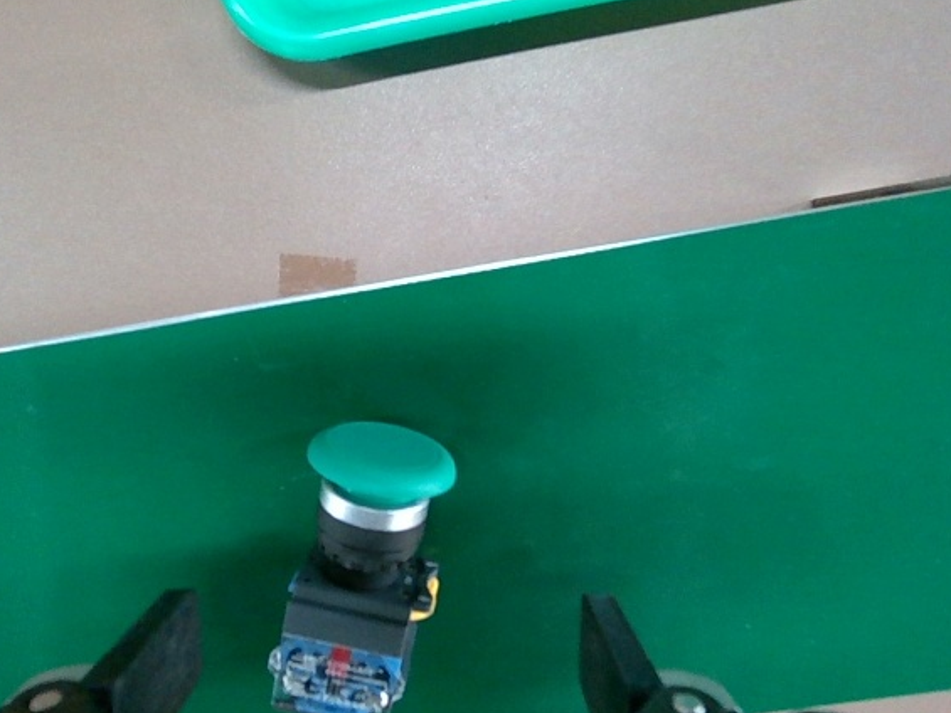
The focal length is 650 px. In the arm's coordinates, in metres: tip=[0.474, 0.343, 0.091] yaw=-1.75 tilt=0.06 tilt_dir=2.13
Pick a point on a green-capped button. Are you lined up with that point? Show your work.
Green-capped button: pixel (367, 557)
Where the gripper would land: (395, 611)
Gap right in the image ≈ -0.007 m
Gap up in the image ≈ 0.014 m
Image right, in the arm's axes = (cos(yaw), sin(yaw)) = (cos(-1.75), sin(-1.75)) = (-0.178, -0.984)
Image up, in the arm's axes = (-sin(yaw), cos(yaw)) = (0.984, -0.178)
Move = gap right × image right + gap up × image up = -0.007 × (-0.178, -0.984) + 0.014 × (0.984, -0.178) = (0.015, 0.004) m
Target = tip + move = (0.474, 0.343) + (0.015, 0.004) = (0.489, 0.347) m
Distance to move = √(0.015² + 0.004²) = 0.016 m
Lined up (within 0.02 m)? 0.016 < 0.02, so yes
